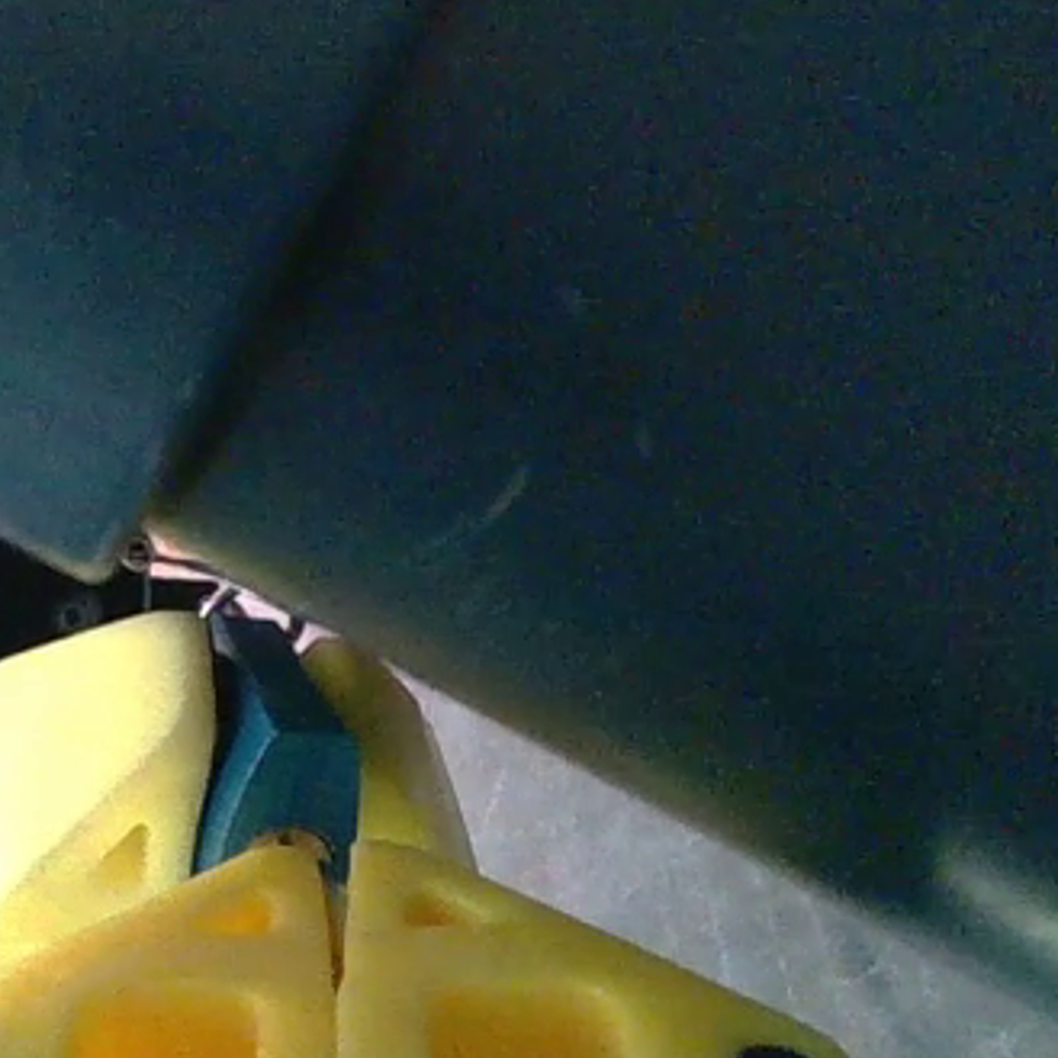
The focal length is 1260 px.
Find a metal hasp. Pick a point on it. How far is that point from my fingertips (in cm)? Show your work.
Where the fingertips would meet: at (349, 909), depth ~ 9.3 cm
Metal hasp: at (284, 776), depth ~ 9.6 cm
Ahead = object depth - fingertip depth = 9.6 - 9.3 = 0.3 cm
Right of the fingertips ~ -0.5 cm
Down from the fingertips ~ -0.9 cm
Straight-line distance = sqrt(ahead**2 + right**2 + down**2) = sqrt(0.3**2 + (-0.5)**2 + (-0.9)**2) = 1.1 cm
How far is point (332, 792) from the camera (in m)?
0.10
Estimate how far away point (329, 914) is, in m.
0.08
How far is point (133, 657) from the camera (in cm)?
10.6
